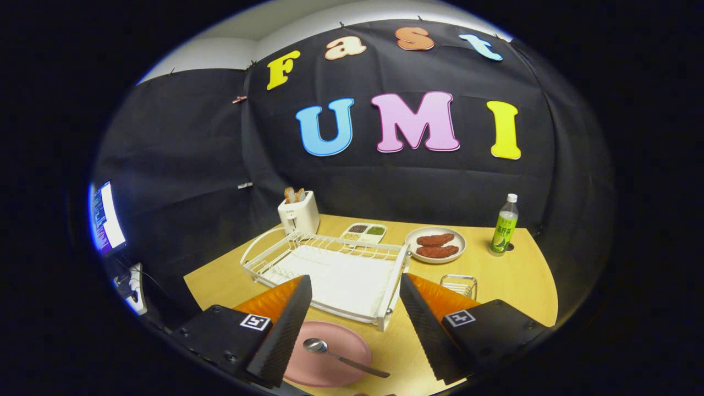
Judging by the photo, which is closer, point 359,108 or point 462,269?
point 462,269

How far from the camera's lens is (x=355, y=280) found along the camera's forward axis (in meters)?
0.41

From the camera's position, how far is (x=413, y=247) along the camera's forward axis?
0.53 meters

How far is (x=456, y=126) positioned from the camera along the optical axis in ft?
1.89

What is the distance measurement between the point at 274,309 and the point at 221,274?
0.61 meters

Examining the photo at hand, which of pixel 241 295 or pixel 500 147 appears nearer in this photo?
pixel 241 295

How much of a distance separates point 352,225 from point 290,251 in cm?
28.0

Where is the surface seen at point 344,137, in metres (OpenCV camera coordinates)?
(-0.054, -0.352, 0.756)

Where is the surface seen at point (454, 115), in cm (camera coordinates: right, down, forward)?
(39.2, -41.3, 56.1)

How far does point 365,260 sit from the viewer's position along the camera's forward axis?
494mm

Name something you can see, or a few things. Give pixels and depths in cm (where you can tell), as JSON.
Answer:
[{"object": "wooden tabletop", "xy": [511, 286]}, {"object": "pink plate", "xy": [330, 357]}, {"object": "white dish rack", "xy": [330, 269], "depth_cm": 47.0}, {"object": "small wire basket", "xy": [460, 286]}]

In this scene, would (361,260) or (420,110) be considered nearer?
(361,260)

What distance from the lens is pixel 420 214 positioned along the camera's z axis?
770 mm

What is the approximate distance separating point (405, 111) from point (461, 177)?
391 millimetres

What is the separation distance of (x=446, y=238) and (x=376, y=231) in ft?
0.85

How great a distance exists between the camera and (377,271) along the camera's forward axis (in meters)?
0.44

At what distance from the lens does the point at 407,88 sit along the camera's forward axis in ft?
1.89

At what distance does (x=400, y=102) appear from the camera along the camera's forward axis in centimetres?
61.5
